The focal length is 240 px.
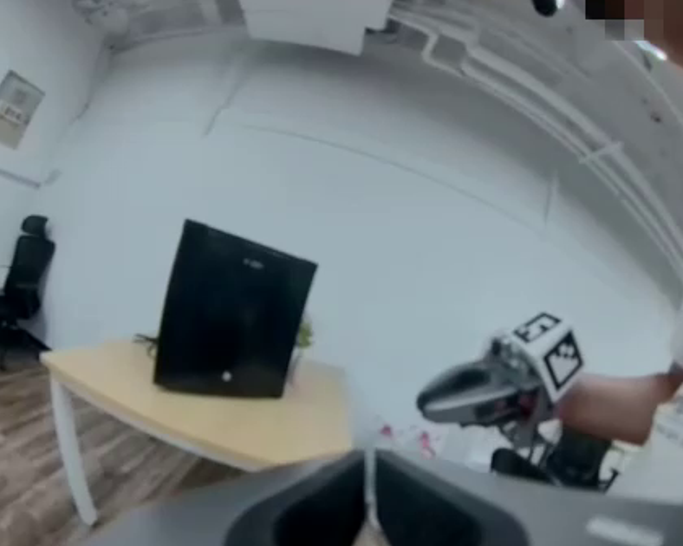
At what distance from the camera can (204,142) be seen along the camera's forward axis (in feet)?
5.336

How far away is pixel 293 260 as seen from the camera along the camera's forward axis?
2.488ft

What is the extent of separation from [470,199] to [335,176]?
914 millimetres

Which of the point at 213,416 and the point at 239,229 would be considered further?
the point at 239,229

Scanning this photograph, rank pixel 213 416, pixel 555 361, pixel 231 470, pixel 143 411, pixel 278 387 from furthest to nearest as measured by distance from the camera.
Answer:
1. pixel 231 470
2. pixel 278 387
3. pixel 213 416
4. pixel 143 411
5. pixel 555 361

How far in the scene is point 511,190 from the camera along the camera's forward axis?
62.72 inches

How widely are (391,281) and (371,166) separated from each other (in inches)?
30.15

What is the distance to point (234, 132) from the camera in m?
1.630

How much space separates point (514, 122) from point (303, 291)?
2206mm

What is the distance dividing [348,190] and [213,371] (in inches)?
50.88

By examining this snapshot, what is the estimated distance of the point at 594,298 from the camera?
1.494 meters

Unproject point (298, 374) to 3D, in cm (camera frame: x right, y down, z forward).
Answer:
(-21.6, 48.1, 110.5)

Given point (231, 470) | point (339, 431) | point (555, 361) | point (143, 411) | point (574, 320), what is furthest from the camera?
point (574, 320)

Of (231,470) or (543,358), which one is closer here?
(543,358)

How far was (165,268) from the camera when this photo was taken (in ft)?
4.951

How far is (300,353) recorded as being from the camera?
0.989 metres

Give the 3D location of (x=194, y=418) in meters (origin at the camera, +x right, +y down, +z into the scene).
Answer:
(-0.384, 0.346, 0.504)

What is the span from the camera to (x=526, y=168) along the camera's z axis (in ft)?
5.317

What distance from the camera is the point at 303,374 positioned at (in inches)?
44.30

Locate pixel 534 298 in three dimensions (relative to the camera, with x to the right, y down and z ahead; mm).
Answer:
(1407, 125, 1492)

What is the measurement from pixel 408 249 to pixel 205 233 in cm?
118.7

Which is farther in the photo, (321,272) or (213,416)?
(321,272)

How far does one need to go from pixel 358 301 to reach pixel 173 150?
1744mm
